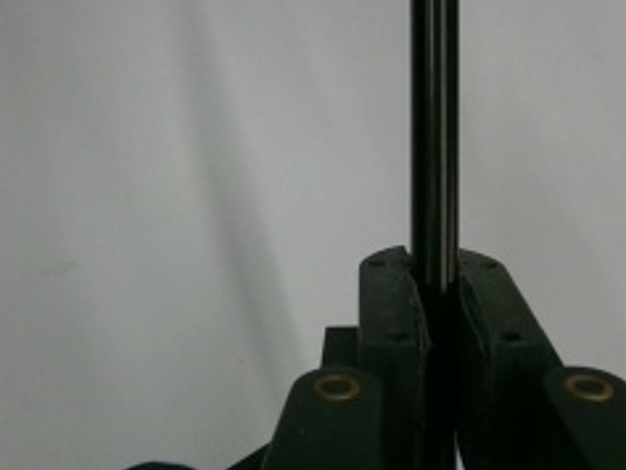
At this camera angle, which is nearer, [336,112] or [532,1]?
[336,112]

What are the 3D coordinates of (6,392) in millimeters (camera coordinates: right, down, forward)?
(-75, 39, 149)

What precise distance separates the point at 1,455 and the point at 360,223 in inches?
4.49

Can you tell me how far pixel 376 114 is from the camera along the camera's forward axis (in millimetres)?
198

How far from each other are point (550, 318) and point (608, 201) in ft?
0.185

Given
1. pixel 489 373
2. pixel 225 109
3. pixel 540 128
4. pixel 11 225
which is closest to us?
pixel 489 373

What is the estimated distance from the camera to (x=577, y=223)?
0.203m

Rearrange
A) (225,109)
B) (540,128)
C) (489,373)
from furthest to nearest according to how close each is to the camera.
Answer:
1. (540,128)
2. (225,109)
3. (489,373)

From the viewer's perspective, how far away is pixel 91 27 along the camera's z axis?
18.5cm

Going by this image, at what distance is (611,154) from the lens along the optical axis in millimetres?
217

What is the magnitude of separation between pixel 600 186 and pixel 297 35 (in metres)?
0.126

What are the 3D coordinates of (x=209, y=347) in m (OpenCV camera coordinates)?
(-0.028, 0.031, 0.162)

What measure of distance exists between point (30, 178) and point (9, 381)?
0.055 m

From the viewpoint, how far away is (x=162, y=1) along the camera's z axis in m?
0.193

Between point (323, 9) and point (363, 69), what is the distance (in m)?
0.026

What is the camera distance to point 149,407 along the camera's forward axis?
0.505 feet

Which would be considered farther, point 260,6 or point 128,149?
point 260,6

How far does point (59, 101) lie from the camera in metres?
0.175

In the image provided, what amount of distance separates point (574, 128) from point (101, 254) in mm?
175

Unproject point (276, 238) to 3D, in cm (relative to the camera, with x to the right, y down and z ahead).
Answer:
(-1.1, 0.1, 17.6)

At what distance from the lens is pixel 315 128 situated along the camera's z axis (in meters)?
0.191

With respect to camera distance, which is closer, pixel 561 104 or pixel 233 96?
pixel 233 96

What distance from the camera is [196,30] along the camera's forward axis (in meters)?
0.192
